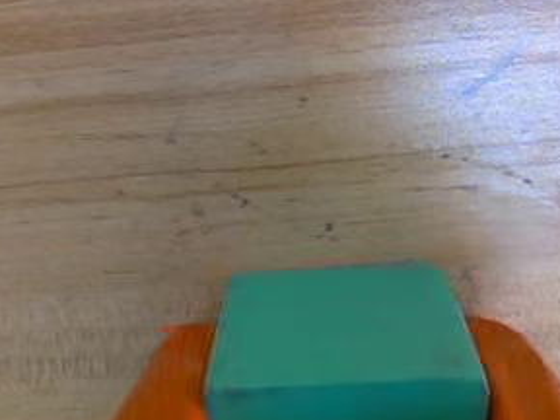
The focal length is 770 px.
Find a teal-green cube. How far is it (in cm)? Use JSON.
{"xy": [347, 387], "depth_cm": 10.6}
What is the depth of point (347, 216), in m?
0.139
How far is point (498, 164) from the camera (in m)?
0.133
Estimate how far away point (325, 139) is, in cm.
13.3
